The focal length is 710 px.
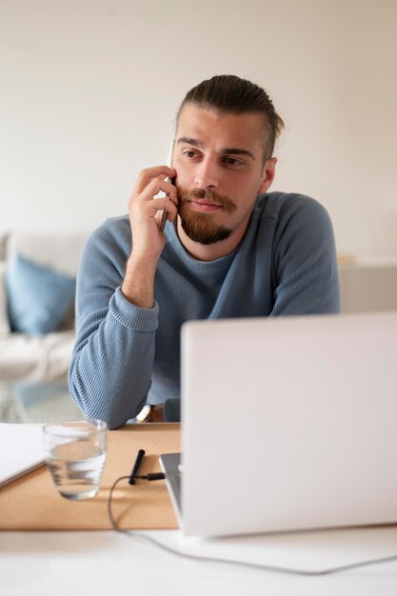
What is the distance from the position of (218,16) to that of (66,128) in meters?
0.99

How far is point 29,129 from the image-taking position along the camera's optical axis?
12.5 ft

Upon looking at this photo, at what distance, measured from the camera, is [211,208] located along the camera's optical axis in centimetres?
164

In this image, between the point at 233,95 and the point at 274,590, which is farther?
the point at 233,95

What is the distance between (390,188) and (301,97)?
0.68m

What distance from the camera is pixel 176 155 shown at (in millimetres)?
1677

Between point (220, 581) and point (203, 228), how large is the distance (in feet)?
3.35

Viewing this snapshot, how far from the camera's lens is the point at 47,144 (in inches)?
151

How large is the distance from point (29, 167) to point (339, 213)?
66.9 inches

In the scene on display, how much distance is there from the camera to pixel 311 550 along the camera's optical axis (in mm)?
799

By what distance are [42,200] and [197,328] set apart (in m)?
3.33

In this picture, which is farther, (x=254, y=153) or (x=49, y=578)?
(x=254, y=153)

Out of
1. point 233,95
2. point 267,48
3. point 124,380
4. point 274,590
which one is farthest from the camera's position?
point 267,48

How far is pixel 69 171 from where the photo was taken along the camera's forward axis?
384cm

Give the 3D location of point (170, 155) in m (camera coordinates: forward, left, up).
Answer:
(1.86, 0.07, 0.37)

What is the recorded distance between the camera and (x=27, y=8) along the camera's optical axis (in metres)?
3.71

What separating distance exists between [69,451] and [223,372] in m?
0.30

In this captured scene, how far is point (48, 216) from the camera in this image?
12.8 ft

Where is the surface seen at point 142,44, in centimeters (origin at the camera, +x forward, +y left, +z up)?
(372, 29, 133)

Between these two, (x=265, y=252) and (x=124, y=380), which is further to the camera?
(x=265, y=252)

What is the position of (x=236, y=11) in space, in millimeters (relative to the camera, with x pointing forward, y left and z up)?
(3697, -198, 1486)

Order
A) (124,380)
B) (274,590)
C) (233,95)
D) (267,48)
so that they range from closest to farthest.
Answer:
(274,590) < (124,380) < (233,95) < (267,48)

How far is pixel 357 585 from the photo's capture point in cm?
73
